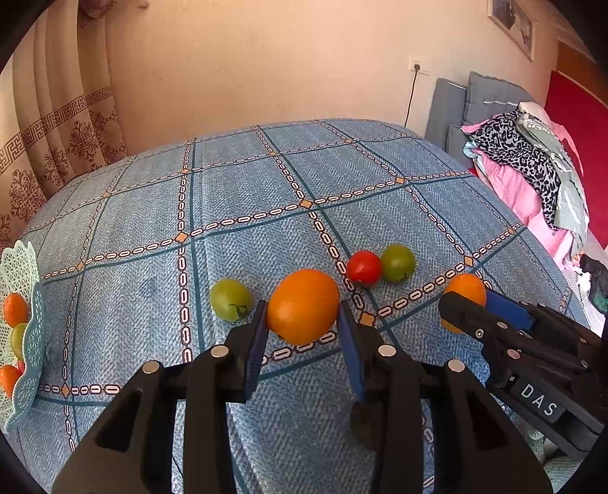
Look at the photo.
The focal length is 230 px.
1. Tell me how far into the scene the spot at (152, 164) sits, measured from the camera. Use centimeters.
Around 29.8 centimeters
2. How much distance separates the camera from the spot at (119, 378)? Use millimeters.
Around 105 millimeters
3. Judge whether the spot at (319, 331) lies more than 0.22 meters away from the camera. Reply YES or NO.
NO
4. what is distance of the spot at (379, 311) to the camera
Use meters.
Around 0.157 meters
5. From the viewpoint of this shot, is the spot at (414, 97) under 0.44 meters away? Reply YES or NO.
NO
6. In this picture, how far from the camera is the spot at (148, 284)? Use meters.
Around 0.160 meters
